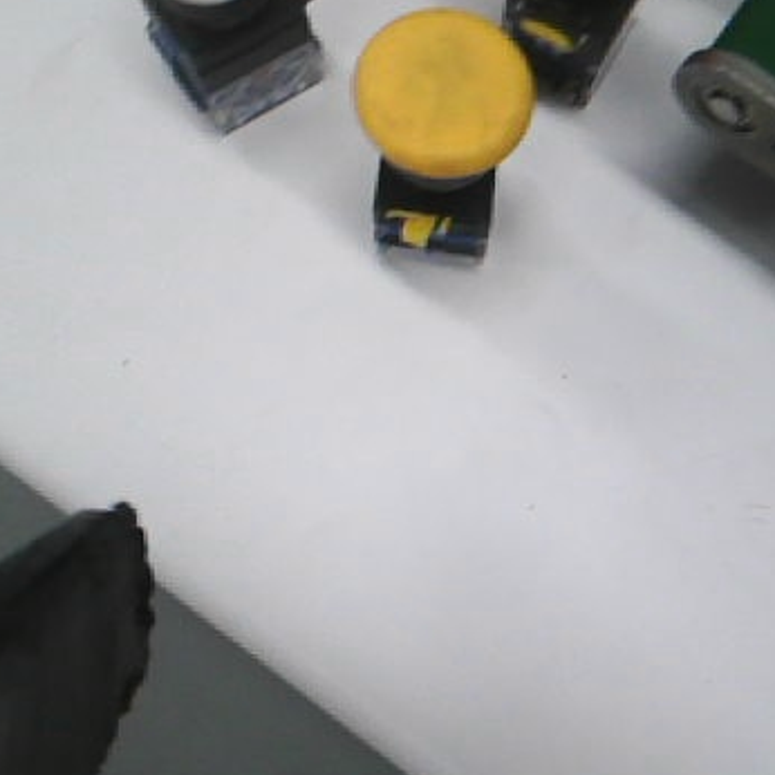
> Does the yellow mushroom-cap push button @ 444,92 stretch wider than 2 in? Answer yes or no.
No.
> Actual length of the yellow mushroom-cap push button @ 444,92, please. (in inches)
2.3 in.
